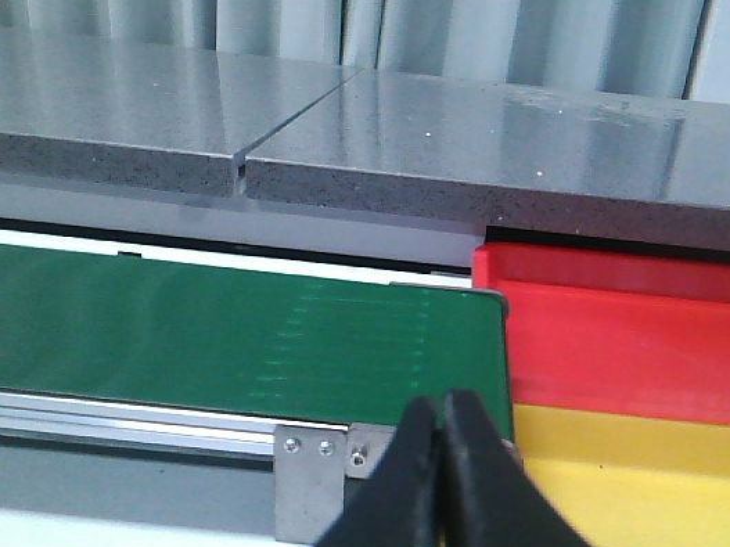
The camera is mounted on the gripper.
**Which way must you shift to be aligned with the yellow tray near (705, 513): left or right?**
Right.

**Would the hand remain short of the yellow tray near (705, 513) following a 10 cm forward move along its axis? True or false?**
True.

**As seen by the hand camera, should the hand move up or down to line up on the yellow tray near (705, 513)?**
Down.

